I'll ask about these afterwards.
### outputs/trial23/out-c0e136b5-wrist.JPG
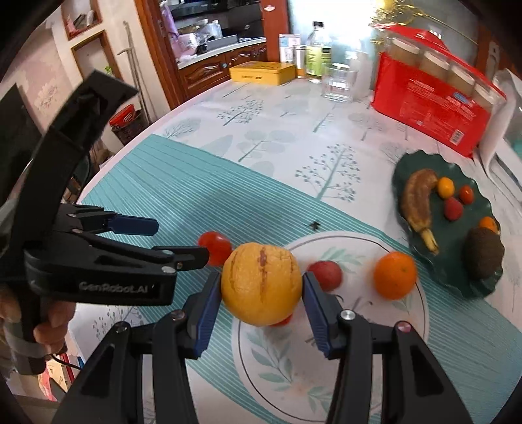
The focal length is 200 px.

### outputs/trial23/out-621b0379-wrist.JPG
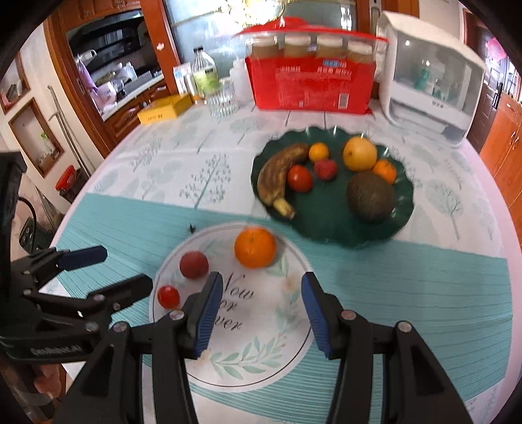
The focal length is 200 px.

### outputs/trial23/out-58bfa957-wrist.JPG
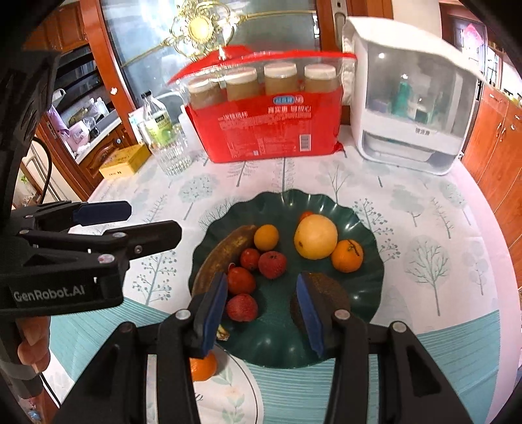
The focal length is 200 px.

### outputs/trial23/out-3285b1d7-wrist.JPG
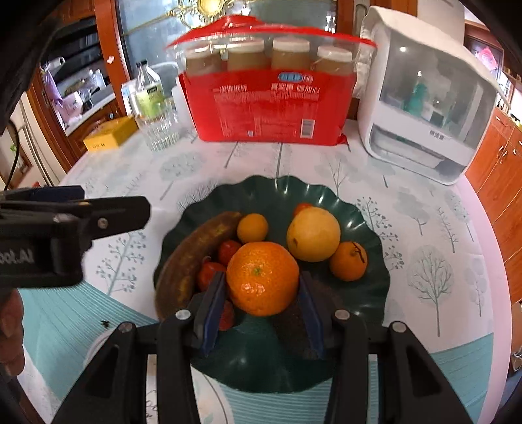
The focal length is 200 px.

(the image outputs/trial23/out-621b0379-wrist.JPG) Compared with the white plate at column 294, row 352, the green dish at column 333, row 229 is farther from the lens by 6.2 centimetres.
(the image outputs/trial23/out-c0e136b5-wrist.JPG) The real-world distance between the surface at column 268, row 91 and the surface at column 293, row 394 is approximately 56.6 centimetres.
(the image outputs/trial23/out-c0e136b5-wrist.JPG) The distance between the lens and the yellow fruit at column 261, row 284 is 9.7 centimetres.
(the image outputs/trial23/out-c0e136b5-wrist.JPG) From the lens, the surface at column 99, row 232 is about 12.9 centimetres away.
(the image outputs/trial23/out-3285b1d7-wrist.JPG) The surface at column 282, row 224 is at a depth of 23.1 centimetres.
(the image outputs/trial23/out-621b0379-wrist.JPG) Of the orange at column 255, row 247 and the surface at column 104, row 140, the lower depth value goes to the orange at column 255, row 247.
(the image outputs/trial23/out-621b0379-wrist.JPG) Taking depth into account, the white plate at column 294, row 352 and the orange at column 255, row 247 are 11.6 centimetres apart.
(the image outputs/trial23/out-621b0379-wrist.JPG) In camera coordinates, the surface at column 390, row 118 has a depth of 35.5 centimetres.
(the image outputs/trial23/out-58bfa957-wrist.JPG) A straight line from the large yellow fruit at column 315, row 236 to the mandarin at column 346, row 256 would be 4.4 centimetres long.
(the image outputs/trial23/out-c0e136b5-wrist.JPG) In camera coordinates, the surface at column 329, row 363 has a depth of 13.7 centimetres.
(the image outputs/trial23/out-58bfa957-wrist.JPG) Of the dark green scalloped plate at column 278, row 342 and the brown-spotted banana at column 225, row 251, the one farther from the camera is the brown-spotted banana.
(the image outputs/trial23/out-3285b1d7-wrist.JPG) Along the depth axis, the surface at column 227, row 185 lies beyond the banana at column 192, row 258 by 7.0 centimetres.
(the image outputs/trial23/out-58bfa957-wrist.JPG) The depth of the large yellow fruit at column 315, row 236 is 21.3 centimetres.
